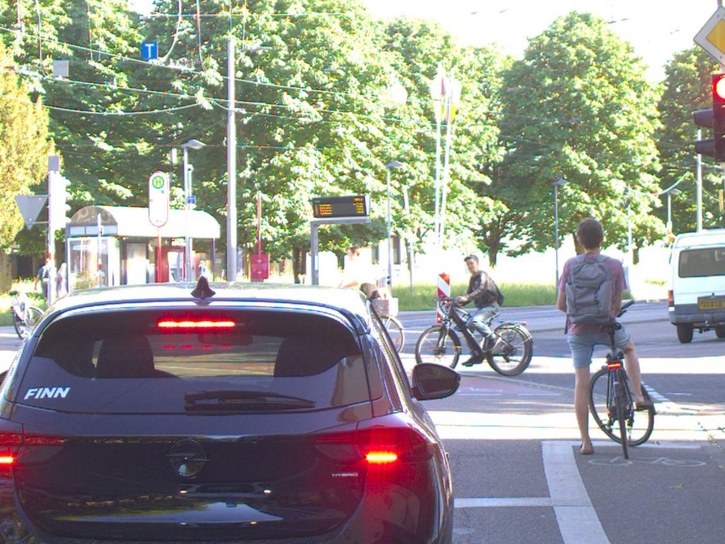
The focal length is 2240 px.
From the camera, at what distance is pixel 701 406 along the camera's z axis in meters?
23.8

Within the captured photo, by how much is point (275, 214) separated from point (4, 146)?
45.3 feet

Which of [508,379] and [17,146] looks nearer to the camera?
[508,379]

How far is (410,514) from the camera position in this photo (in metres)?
7.02

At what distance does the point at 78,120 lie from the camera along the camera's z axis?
7549 centimetres

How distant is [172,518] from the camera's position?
273 inches

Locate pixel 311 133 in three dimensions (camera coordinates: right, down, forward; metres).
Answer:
(-1.72, -4.66, 76.06)

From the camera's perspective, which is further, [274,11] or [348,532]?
[274,11]

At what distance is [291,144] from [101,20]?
7956 millimetres

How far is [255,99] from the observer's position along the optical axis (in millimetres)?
77805

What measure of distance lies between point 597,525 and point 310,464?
6446 mm

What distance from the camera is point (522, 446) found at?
18.7 metres

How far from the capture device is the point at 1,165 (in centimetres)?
6324

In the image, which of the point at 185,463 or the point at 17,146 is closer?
the point at 185,463

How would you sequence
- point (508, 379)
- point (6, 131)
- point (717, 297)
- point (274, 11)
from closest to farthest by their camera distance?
1. point (508, 379)
2. point (717, 297)
3. point (6, 131)
4. point (274, 11)

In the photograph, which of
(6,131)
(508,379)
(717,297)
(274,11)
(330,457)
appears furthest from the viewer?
(274,11)

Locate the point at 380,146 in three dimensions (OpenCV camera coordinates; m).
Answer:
(0.64, -4.31, 77.90)

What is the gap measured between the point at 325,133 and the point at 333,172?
1506 mm

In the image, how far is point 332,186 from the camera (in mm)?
77435

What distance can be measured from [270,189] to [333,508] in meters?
69.0

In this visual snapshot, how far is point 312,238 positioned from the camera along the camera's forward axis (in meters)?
76.1

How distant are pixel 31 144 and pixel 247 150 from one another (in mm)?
14982

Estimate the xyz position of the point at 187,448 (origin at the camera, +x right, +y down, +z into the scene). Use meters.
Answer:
(-0.55, 0.55, 6.97)
